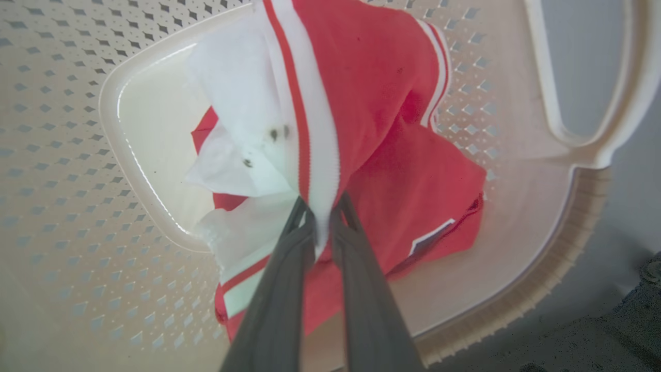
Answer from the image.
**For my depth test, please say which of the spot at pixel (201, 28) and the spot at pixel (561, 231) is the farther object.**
The more distant is the spot at pixel (201, 28).

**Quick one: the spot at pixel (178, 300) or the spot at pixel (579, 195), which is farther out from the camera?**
My answer is the spot at pixel (178, 300).

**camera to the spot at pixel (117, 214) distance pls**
Roughly 18.5 cm.

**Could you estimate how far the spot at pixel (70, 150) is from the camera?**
The spot at pixel (70, 150) sits about 16.0 cm away.

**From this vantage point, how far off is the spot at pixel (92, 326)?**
14.1 cm, roughly.

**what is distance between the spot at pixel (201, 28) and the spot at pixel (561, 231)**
~26.8 cm

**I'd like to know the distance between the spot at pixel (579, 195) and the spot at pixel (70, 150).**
The distance is about 29.7 cm.

